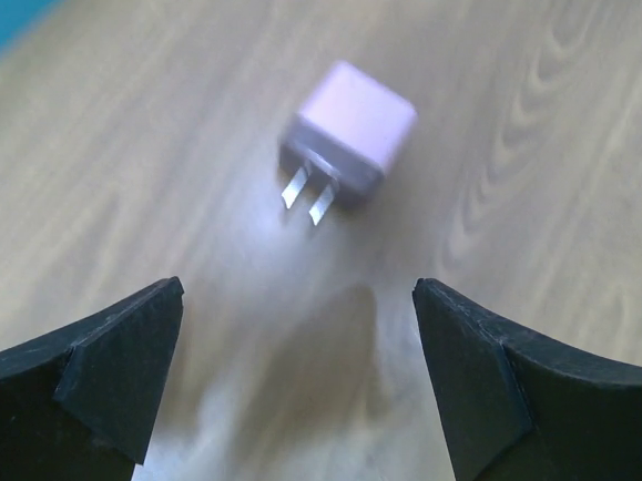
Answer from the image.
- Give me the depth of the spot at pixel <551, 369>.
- 2.8 in
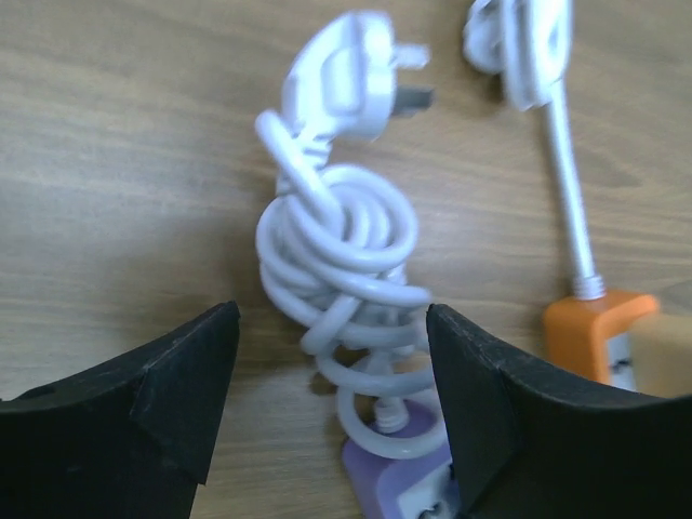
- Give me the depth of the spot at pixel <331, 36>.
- 5.0 in
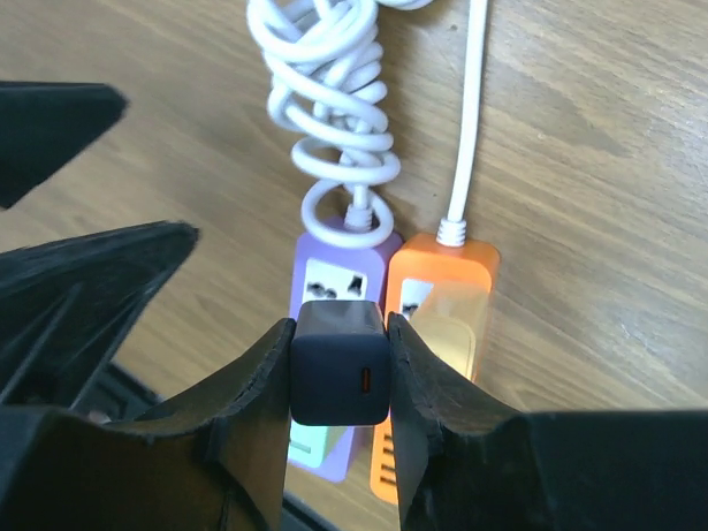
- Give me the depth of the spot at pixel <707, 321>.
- 7.9 in
